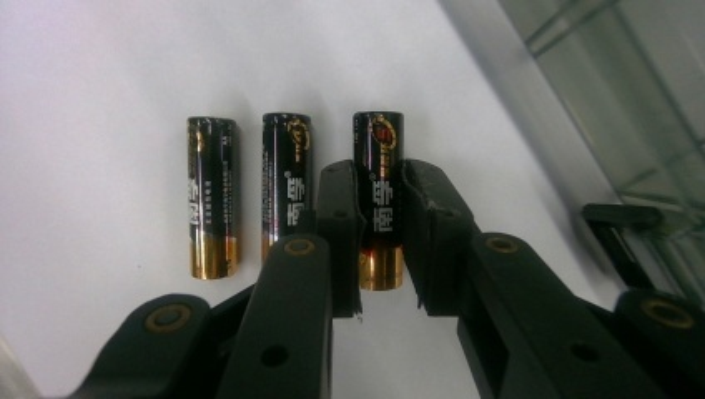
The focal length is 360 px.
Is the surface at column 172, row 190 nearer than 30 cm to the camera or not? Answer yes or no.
Yes
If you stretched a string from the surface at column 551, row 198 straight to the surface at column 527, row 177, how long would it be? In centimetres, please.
0.9 cm
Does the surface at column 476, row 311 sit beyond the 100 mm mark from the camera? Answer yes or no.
No
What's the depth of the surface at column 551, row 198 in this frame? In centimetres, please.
10.6 cm
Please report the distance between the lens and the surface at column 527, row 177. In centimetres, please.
10.6 cm
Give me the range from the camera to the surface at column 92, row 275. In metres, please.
0.130 m
